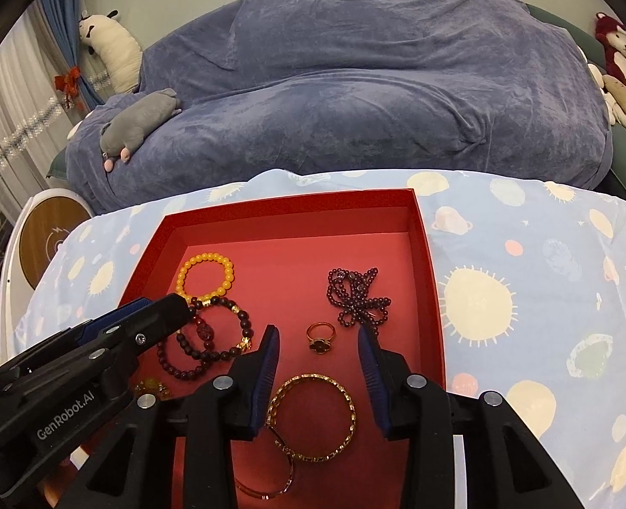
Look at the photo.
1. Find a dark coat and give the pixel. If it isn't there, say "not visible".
not visible
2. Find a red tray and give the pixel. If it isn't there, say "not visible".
(427, 255)
